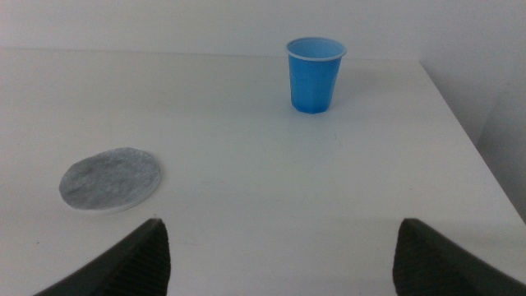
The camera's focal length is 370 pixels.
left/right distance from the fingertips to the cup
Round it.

right by 5cm

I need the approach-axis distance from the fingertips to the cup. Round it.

33cm

